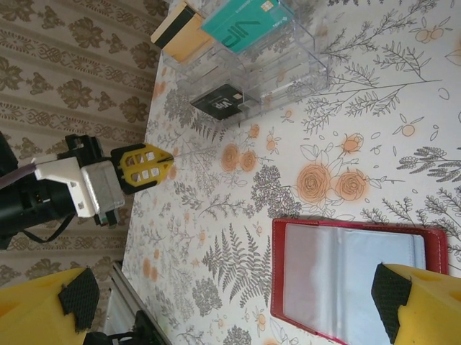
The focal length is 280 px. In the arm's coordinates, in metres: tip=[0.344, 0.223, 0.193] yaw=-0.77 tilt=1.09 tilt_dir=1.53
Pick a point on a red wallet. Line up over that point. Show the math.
Red wallet: at (436, 251)
Where the gripper would land: (423, 262)
Gap right in the picture ≈ 0.007 m
Gap up in the picture ≈ 0.007 m
Picture right, in the arm's axes = (cos(yaw), sin(yaw)) = (cos(-0.77), sin(-0.77)) = (0.718, -0.696)
Picture up, in the arm's axes = (-sin(yaw), cos(yaw)) = (0.696, 0.718)
Move = gap right × picture right + gap up × picture up = 0.007 × (0.718, -0.696) + 0.007 × (0.696, 0.718) = (0.010, 0.000) m
New position = tip + move = (0.344, 0.223) + (0.010, 0.000) = (0.354, 0.223) m
Distance to move = √(0.010² + 0.000²) = 0.010 m
Lined up already (within 0.02 m)? 0.010 < 0.02, so yes
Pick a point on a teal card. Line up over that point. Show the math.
Teal card: at (240, 21)
Where the gripper would land: (423, 262)
Gap right in the picture ≈ -0.099 m
Gap up in the picture ≈ 0.238 m
Picture right, in the arm's axes = (cos(yaw), sin(yaw)) = (cos(-0.77), sin(-0.77)) = (0.718, -0.696)
Picture up, in the arm's axes = (-sin(yaw), cos(yaw)) = (0.696, 0.718)
Move = gap right × picture right + gap up × picture up = -0.099 × (0.718, -0.696) + 0.238 × (0.696, 0.718) = (0.095, 0.240) m
New position = tip + move = (0.344, 0.223) + (0.095, 0.240) = (0.439, 0.463) m
Distance to move = √(0.095² + 0.240²) = 0.258 m
Lined up already (within 0.02 m)? 0.258 ≥ 0.02, so no
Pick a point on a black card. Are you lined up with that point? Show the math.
Black card: at (220, 102)
Where the gripper would land: (423, 262)
Gap right in the picture ≈ -0.196 m
Gap up in the picture ≈ 0.205 m
Picture right, in the arm's axes = (cos(yaw), sin(yaw)) = (cos(-0.77), sin(-0.77)) = (0.718, -0.696)
Picture up, in the arm's axes = (-sin(yaw), cos(yaw)) = (0.696, 0.718)
Move = gap right × picture right + gap up × picture up = -0.196 × (0.718, -0.696) + 0.205 × (0.696, 0.718) = (0.002, 0.284) m
New position = tip + move = (0.344, 0.223) + (0.002, 0.284) = (0.346, 0.507) m
Distance to move = √(0.002² + 0.284²) = 0.284 m
Lined up (within 0.02 m)? 0.284 ≥ 0.02, so no
